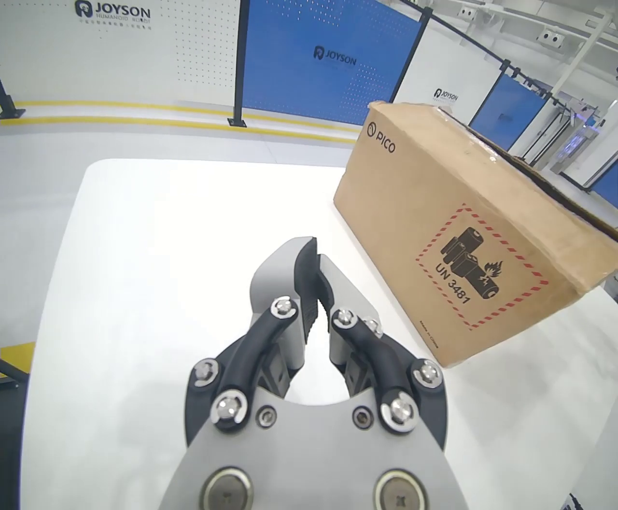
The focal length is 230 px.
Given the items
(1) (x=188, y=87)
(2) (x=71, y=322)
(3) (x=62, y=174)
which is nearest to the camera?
(2) (x=71, y=322)

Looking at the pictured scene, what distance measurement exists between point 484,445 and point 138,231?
1.449 feet

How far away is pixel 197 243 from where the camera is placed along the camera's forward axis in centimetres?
28.0

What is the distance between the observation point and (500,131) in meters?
3.10

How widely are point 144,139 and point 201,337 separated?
173.0cm

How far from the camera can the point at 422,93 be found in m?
2.30

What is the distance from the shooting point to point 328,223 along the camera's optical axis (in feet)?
1.22

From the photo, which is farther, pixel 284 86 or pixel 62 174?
pixel 284 86

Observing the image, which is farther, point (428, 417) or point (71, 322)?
point (71, 322)

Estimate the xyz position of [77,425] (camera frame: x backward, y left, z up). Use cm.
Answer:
(-14.8, 17.0, -12.2)

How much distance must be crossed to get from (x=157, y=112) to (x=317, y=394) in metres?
2.13

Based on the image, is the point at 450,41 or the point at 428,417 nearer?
the point at 428,417

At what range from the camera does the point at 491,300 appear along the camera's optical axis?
199mm

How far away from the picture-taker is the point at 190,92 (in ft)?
5.29

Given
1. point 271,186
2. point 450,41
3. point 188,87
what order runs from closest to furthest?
point 271,186
point 188,87
point 450,41

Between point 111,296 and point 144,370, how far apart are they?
8.4 cm

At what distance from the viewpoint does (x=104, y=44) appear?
4.010 ft

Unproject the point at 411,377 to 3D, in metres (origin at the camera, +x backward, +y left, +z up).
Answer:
(-0.070, -0.030, -0.038)

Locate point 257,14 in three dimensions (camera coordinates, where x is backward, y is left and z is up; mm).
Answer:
(-1411, 381, 1581)

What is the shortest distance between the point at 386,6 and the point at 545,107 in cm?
293.6

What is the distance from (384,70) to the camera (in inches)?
78.99

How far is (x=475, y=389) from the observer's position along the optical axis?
0.824 feet
